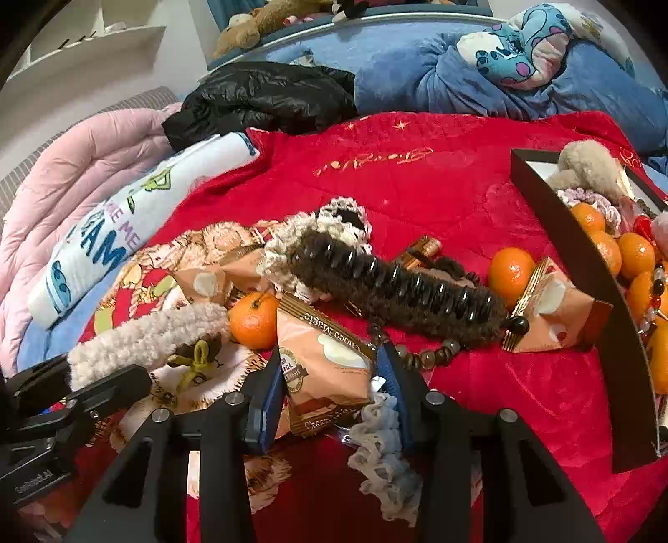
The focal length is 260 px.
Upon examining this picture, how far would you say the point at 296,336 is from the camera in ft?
0.33

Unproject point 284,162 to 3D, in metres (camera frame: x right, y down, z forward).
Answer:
(-0.093, -0.235, 0.452)

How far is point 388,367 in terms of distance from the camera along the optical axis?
0.10m

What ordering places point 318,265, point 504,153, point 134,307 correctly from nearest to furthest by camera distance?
point 318,265, point 134,307, point 504,153

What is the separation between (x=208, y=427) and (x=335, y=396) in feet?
0.16

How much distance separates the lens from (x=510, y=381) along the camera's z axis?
98mm

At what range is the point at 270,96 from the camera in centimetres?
53.6

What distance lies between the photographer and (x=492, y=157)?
282mm

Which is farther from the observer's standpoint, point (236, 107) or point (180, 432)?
point (236, 107)

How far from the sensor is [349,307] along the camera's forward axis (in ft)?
0.52

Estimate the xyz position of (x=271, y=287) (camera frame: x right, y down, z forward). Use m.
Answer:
(-0.043, 0.003, 0.178)

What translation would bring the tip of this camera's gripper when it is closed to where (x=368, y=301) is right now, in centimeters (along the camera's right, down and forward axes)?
(1.7, -2.7, 0.3)

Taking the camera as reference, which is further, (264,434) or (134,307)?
(134,307)

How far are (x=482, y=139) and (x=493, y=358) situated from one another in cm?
39.3

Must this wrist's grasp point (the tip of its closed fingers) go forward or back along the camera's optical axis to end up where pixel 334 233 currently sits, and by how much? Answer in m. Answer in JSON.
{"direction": "forward", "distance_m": 0.026}

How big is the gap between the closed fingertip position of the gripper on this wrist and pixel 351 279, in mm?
40

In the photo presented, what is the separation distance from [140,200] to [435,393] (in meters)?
0.50

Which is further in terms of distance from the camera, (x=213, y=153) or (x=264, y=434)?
(x=213, y=153)

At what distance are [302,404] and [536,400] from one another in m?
0.11

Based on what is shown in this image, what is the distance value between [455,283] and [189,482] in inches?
7.32

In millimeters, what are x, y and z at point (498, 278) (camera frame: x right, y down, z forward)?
(98, -3, 129)

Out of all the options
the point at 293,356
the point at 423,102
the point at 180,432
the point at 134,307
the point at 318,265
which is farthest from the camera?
the point at 423,102

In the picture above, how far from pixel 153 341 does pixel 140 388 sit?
27 millimetres

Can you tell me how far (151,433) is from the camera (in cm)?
5.4

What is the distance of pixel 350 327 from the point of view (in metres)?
0.16

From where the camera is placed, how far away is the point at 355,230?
6.34 inches

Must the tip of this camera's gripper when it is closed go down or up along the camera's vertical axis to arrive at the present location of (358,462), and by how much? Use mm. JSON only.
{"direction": "down", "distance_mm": 29}
